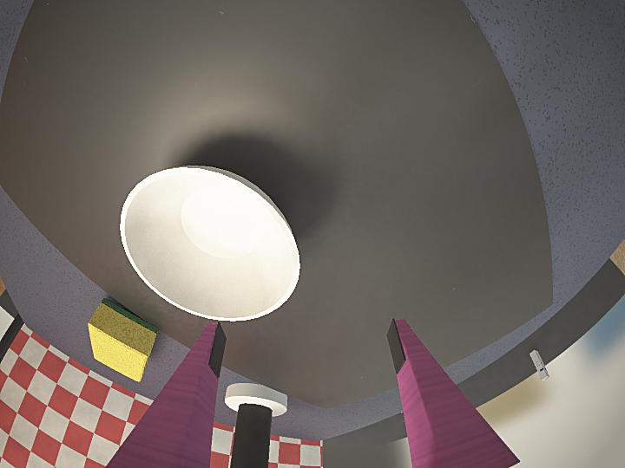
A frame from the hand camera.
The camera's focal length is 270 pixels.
I want to know how far the bowl at (210, 243) is from the camera. Roughly is fine. 17 cm
How far is the sponge at (121, 339) from me, looking through this camera? Roughly is fine. 20 cm
Could you estimate how far pixel (111, 22) is from the camera? Roughly is fine. 8 cm
Say which is nearer to the lens: pixel (557, 126) or pixel (360, 350). pixel (557, 126)
